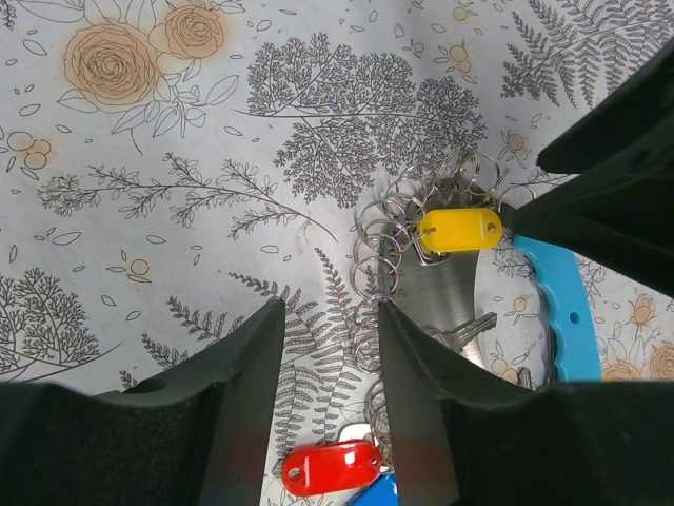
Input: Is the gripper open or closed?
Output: Open
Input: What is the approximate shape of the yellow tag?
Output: Rectangular with rounded corners
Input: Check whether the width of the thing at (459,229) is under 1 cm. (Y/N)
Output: N
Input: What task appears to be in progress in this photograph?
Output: Possibly picking up tagged keys
